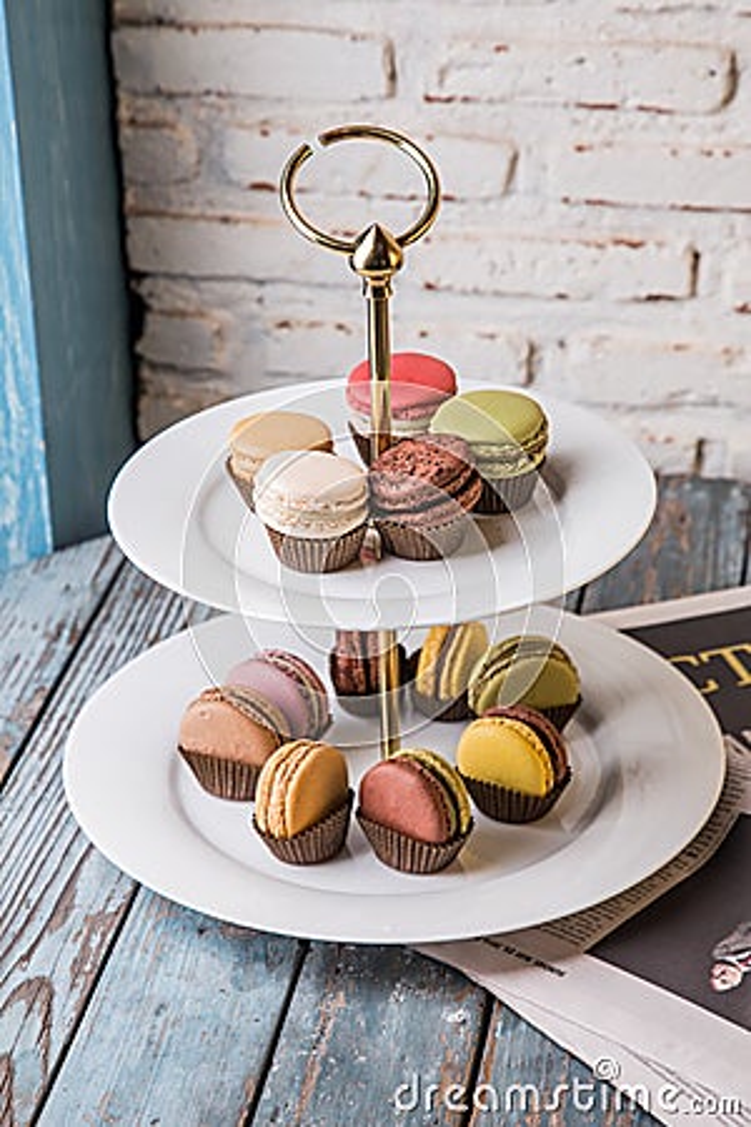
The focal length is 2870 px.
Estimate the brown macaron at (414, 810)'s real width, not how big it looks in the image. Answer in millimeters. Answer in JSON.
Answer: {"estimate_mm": 44}
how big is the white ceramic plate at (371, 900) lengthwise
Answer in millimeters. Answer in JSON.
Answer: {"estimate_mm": 271}
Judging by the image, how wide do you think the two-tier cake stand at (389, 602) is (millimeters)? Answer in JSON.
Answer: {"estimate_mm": 266}
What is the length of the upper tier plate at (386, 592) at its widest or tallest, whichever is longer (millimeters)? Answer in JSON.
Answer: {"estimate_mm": 213}
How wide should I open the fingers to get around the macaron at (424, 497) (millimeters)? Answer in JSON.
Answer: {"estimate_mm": 42}
